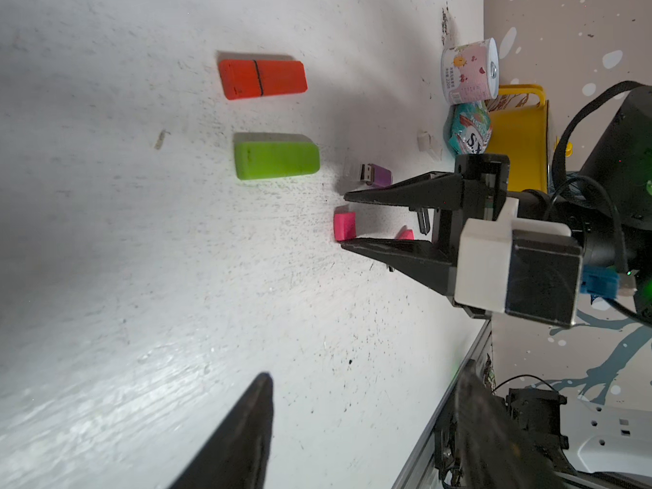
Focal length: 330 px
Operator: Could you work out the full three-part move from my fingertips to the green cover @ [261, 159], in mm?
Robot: 52 mm left; 31 mm up; 94 mm forward
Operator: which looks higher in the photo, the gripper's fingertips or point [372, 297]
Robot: point [372, 297]
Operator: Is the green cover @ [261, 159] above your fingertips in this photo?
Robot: yes
